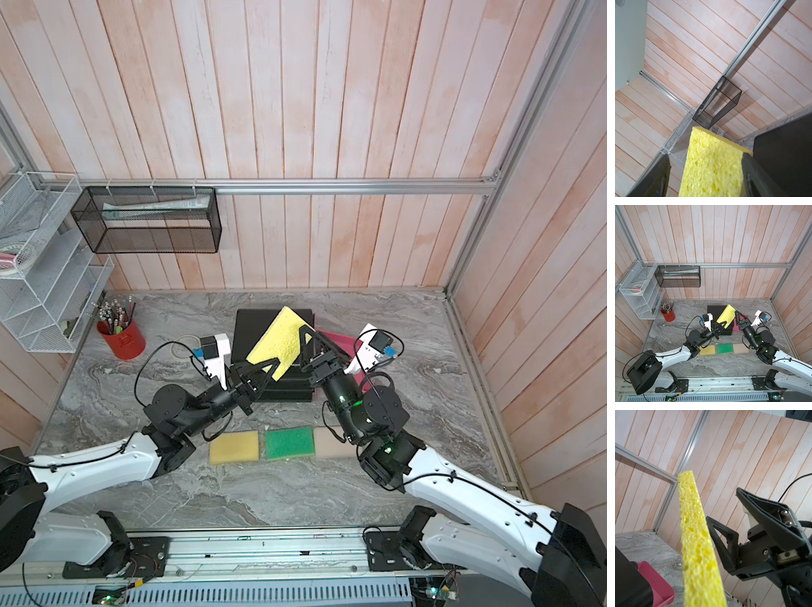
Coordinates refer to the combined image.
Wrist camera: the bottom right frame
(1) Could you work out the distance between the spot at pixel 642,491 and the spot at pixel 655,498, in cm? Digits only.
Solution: 10.5
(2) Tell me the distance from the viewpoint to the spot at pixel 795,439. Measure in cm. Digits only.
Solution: 61.9
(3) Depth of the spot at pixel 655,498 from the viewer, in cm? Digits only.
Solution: 68.7
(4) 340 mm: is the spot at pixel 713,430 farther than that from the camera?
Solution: Yes
